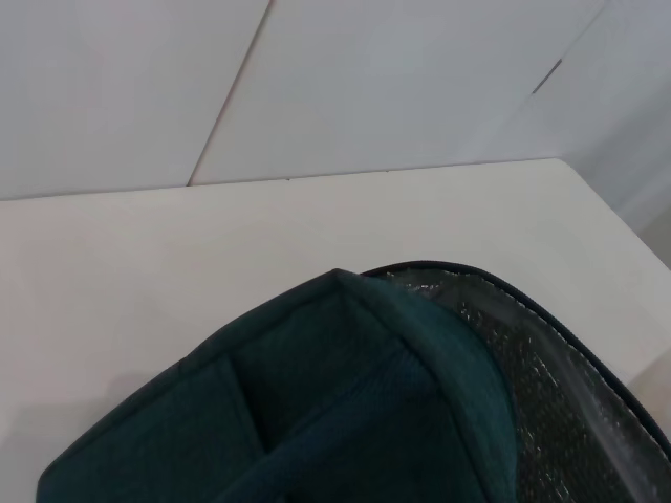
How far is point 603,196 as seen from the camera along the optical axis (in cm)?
116.8

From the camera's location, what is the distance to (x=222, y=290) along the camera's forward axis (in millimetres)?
448

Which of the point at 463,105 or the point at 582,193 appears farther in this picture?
the point at 582,193

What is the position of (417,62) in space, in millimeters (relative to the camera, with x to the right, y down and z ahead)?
(72, -156, 522)

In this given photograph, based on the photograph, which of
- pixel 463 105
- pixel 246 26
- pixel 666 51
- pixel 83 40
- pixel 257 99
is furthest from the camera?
pixel 666 51

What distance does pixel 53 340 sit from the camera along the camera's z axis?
1.192ft

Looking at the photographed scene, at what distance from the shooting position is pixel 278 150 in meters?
0.52

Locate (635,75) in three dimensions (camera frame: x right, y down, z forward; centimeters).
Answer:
(37.2, -21.7, 78.2)

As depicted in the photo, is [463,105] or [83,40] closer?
[83,40]

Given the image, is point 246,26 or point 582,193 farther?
point 582,193

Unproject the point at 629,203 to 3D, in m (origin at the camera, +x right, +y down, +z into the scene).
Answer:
(0.617, -0.104, 1.326)

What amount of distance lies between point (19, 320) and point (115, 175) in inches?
5.03

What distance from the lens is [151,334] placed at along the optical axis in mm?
396

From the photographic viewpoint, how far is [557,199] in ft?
2.68

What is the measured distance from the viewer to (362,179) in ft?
2.07

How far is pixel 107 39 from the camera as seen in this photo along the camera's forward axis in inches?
13.89

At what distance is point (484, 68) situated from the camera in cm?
58.3

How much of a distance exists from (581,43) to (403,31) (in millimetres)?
255

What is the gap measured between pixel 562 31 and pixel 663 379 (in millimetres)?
358

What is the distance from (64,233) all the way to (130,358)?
0.327 ft

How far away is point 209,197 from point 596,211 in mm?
565

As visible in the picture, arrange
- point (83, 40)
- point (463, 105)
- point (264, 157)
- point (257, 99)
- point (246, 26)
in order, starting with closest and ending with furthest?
point (83, 40) → point (246, 26) → point (257, 99) → point (264, 157) → point (463, 105)

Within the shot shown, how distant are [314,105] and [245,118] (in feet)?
0.20
